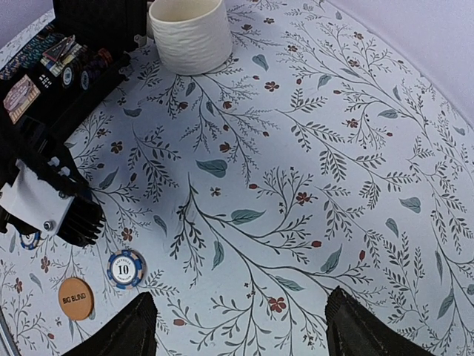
Up or down from the gripper's aim in the wrist cam: how far to the mug at x=191, y=31? Measure in centimeters. No need to be exact.
=> 13 centimetres up
In the direction the fingers point, how far is the mug at x=191, y=31 ahead of the jaws? Measure in centimeters. No need to be exact.
=> ~22 centimetres
does the gripper need to shift left to line up with the mug at x=191, y=31
True or false?
=> true
